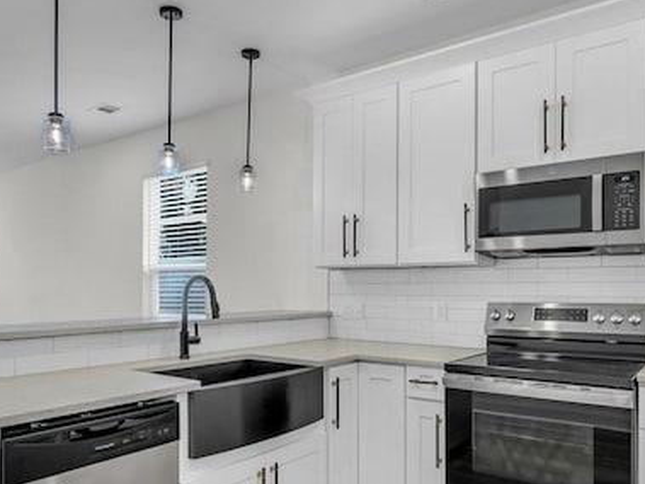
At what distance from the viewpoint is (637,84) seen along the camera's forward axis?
8.65 ft

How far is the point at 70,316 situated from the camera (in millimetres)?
6143

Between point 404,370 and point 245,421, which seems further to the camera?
point 404,370

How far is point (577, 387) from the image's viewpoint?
7.63ft

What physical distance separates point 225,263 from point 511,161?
8.30 feet

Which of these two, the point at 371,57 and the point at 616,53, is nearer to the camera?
the point at 616,53

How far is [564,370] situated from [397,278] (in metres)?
1.31

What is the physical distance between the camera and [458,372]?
8.69ft

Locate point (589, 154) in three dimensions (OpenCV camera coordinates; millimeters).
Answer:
(1236, -398, 2729)

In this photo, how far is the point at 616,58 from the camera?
8.82ft

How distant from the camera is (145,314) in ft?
17.5

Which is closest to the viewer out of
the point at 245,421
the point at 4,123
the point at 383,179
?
the point at 245,421

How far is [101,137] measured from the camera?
18.5ft

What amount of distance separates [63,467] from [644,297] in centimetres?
265

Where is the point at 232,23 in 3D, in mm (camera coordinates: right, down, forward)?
(-508, -1211, 3259)

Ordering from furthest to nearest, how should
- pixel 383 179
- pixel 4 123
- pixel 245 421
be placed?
pixel 4 123
pixel 383 179
pixel 245 421

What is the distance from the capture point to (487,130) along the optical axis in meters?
3.02

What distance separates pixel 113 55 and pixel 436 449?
3.06 m

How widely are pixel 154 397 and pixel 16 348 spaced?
27.5 inches

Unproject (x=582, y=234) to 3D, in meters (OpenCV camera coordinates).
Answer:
(1.20, -0.03, 2.69)

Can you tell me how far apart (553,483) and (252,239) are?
2.80m

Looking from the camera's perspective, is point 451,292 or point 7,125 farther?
point 7,125

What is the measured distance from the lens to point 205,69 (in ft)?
12.9
